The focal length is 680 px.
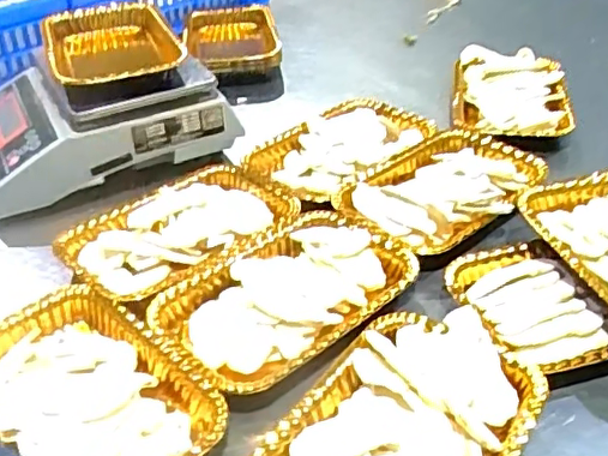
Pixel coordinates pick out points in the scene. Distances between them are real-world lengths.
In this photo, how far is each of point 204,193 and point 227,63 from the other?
29.8 cm

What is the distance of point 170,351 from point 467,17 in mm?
820

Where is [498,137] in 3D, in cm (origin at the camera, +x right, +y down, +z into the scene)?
(19.6, -9.1, 68.4)

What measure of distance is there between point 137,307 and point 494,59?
562mm

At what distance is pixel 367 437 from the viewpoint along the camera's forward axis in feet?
1.285

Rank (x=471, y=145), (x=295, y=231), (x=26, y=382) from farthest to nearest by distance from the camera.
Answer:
(x=471, y=145) > (x=295, y=231) > (x=26, y=382)

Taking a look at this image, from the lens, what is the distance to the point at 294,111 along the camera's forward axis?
885 millimetres

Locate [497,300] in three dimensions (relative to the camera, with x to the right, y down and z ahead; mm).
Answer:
(140, 52, 491)

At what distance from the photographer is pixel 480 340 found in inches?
17.18

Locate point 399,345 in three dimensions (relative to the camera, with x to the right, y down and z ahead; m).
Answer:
(0.064, 0.078, 0.453)

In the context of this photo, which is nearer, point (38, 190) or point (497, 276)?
point (497, 276)

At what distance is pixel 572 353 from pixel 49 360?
34.4 cm

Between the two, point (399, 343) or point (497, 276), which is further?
point (497, 276)

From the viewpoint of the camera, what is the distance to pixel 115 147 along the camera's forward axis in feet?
1.995

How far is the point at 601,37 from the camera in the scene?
0.952 metres

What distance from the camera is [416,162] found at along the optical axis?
0.666m

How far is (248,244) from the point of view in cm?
54.2

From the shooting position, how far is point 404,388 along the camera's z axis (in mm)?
418

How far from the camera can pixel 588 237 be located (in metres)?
0.508

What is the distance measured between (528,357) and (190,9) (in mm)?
780

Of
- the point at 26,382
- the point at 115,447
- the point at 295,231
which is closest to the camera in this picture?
the point at 115,447

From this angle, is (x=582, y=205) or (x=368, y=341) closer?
(x=368, y=341)

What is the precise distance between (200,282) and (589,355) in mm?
274
